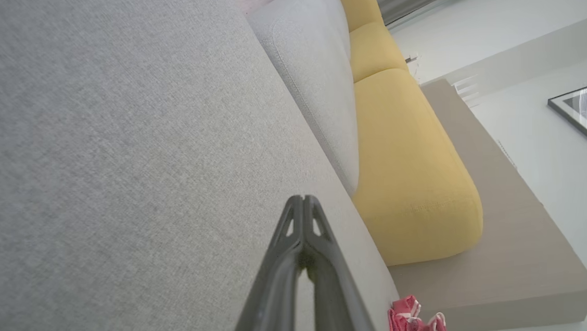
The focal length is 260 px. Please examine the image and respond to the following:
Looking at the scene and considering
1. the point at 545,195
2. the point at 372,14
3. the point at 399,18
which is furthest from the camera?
the point at 399,18

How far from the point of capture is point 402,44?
2.57m

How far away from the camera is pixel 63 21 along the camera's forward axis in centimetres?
14.9

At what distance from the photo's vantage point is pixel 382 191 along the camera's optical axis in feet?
2.75

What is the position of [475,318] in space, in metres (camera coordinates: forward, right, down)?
(0.788, 0.617, 0.517)

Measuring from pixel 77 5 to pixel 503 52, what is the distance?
2.18 meters

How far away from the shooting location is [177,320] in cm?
15.2

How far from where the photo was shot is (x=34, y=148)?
0.12 m

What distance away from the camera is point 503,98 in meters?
1.64

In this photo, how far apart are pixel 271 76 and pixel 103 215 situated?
309mm

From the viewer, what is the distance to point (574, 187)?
3.271 feet

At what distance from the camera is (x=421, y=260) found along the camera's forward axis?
875 mm

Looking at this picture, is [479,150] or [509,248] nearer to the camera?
[509,248]

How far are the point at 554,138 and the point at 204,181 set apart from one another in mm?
1752

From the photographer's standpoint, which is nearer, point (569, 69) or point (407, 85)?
point (407, 85)

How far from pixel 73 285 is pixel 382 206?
79.2 centimetres

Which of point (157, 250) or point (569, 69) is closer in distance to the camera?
point (157, 250)

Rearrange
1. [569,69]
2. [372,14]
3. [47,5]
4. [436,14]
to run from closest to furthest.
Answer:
[47,5] → [569,69] → [372,14] → [436,14]

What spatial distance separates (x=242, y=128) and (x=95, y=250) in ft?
0.54

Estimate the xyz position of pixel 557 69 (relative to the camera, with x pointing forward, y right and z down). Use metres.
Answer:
(1.571, 1.735, -0.636)

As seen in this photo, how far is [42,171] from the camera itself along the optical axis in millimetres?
120

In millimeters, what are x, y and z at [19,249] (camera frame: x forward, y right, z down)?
(105, -119, 36)

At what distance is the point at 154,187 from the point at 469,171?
1.28 metres
